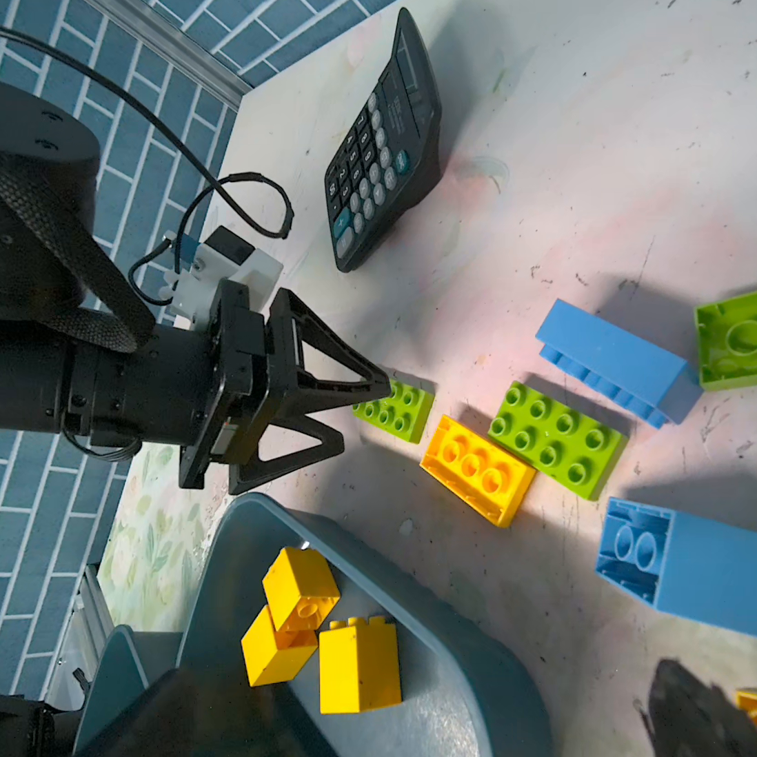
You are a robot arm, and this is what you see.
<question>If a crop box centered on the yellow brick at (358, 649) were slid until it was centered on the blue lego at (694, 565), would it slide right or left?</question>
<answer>right</answer>
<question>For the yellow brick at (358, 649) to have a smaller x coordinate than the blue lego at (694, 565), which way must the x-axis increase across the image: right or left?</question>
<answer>right</answer>
